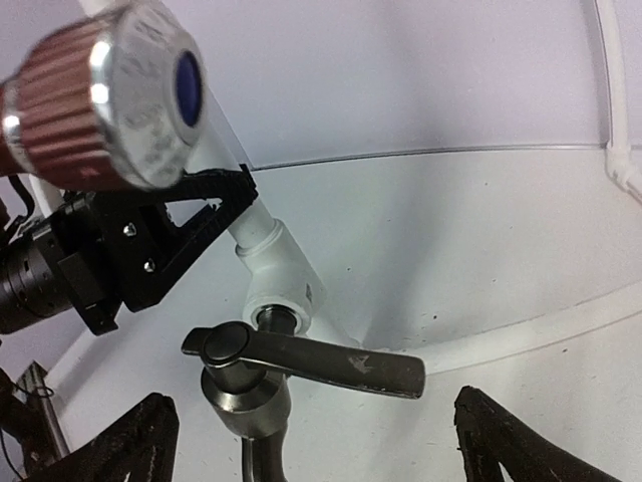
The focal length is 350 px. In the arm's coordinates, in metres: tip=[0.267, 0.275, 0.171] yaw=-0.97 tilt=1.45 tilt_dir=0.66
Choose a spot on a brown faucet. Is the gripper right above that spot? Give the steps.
Brown faucet: pixel (323, 363)
Going straight down, the gripper lands: below the picture
Offset right in the picture ≈ 0.006 m
Offset up in the picture ≈ 0.008 m
Picture right, in the arm's axes = (cos(yaw), sin(yaw)) = (cos(-0.97), sin(-0.97)) = (0.565, -0.825)
Picture up, in the arm's axes = (-sin(yaw), cos(yaw)) = (0.825, 0.565)
Move = offset right × picture right + offset up × picture up = 0.006 × (0.565, -0.825) + 0.008 × (0.825, 0.565) = (0.010, 0.000) m
Target = tip + move = (0.267, 0.275) + (0.010, 0.000) = (0.277, 0.275) m
Distance to move = √(0.010² + 0.000²) = 0.010 m
Lined up (within 0.02 m)? 0.010 < 0.02, so yes
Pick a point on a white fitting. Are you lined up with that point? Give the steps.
White fitting: pixel (283, 284)
Going straight down, the gripper lands: below the picture
Offset right in the picture ≈ -0.029 m
Offset up in the picture ≈ 0.091 m
Picture right, in the arm's axes = (cos(yaw), sin(yaw)) = (cos(-0.97), sin(-0.97)) = (0.565, -0.825)
Picture up, in the arm's axes = (-sin(yaw), cos(yaw)) = (0.825, 0.565)
Move = offset right × picture right + offset up × picture up = -0.029 × (0.565, -0.825) + 0.091 × (0.825, 0.565) = (0.059, 0.075) m
Target = tip + move = (0.267, 0.275) + (0.059, 0.075) = (0.326, 0.350) m
Distance to move = √(0.059² + 0.075²) = 0.095 m
Lined up (within 0.02 m)? 0.095 ≥ 0.02, so no
